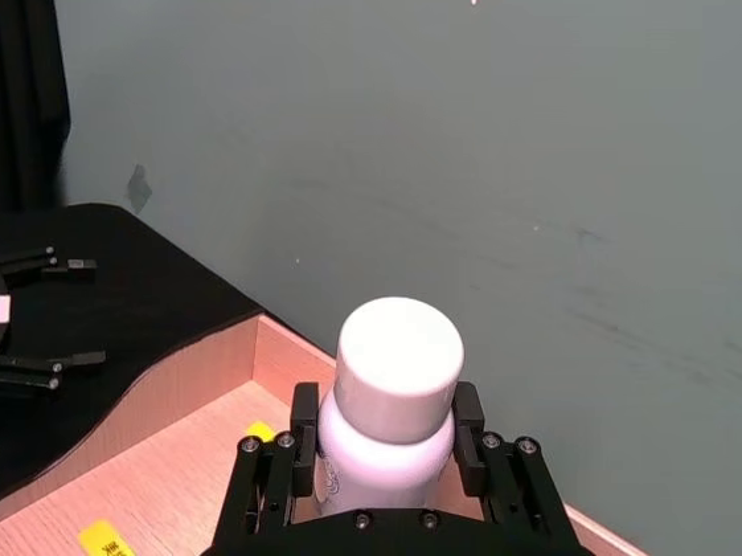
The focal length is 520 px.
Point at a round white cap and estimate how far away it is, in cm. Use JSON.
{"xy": [400, 350], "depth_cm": 13.6}
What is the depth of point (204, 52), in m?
0.602
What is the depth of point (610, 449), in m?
0.388
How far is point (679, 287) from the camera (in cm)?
33.7
